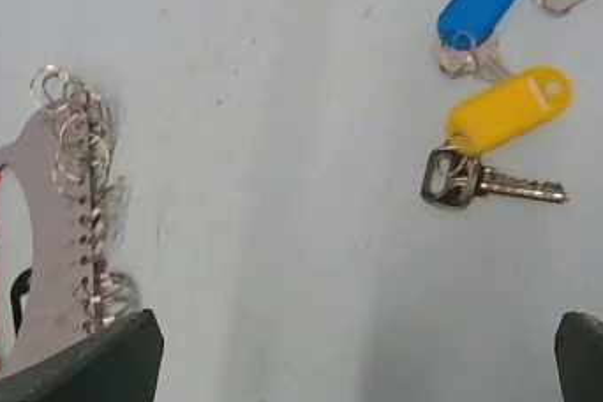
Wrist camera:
The blue-headed key at x=469, y=18 won't move. To reach it, does the yellow-headed key at x=533, y=97 go up or down in the image?
(a) up
(b) down

a

Given a maximum jaw aperture of 1cm, is the yellow-headed key at x=533, y=97 too wide to be grasped between the jaws?
(a) Yes
(b) No

a

Horizontally speaking, does the blue-headed key at x=469, y=18 need to move left or right to be in the middle of the image?
(a) left
(b) right

a

